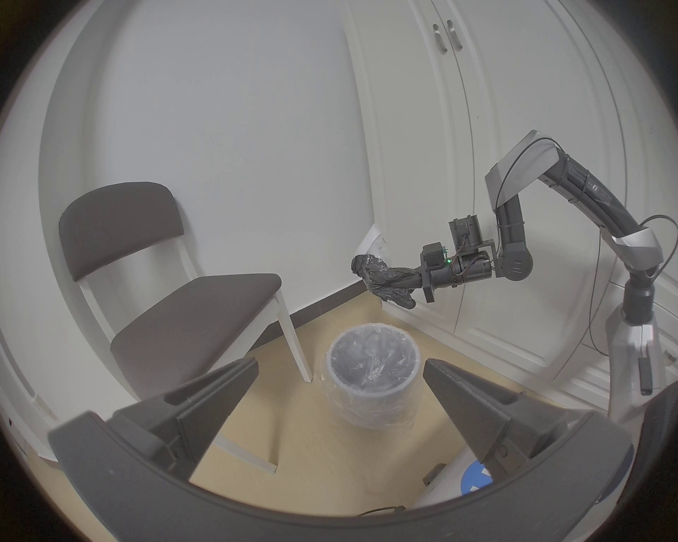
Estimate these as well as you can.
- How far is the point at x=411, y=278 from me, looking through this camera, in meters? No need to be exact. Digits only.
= 0.37
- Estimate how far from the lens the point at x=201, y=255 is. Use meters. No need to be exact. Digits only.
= 0.59
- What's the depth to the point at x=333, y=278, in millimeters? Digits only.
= 978
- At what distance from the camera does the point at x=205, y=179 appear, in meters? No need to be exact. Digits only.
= 0.52
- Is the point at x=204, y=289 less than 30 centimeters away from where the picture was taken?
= no
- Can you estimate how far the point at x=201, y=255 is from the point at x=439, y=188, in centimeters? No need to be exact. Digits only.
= 84
